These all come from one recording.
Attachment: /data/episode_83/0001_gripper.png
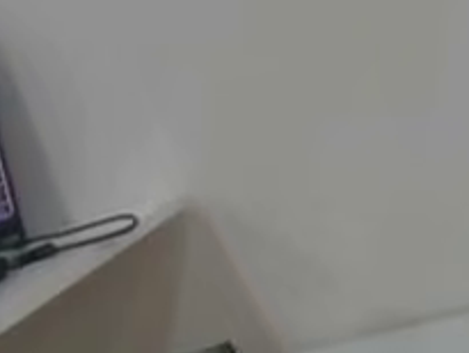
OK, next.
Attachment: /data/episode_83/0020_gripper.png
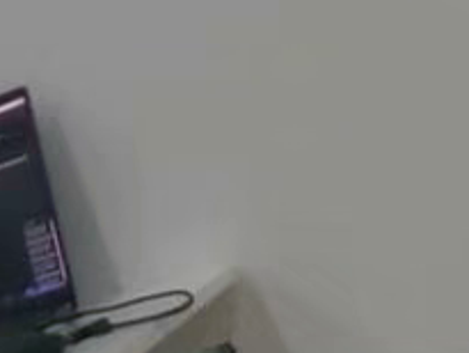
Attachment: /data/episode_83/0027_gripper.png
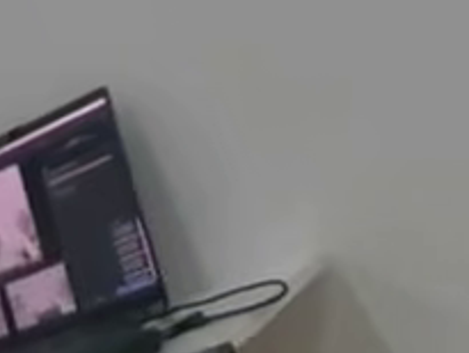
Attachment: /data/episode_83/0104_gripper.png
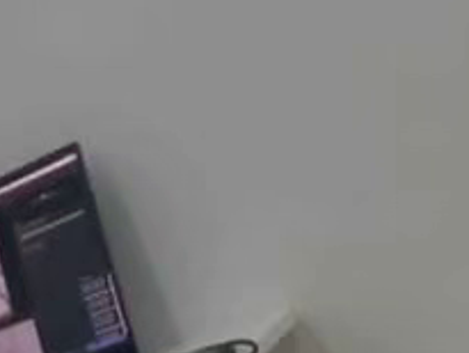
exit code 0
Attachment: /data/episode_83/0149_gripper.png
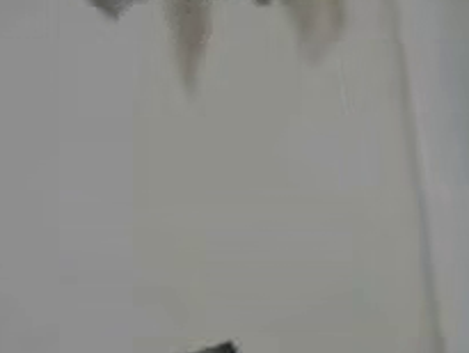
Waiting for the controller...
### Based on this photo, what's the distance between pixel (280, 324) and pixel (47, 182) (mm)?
230

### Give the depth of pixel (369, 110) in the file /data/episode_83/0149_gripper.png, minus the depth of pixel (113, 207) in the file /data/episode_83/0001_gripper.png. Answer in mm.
-239

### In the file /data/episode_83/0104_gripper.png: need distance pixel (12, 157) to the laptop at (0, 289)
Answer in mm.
161

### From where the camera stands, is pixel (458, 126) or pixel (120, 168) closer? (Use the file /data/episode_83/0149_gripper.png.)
pixel (458, 126)

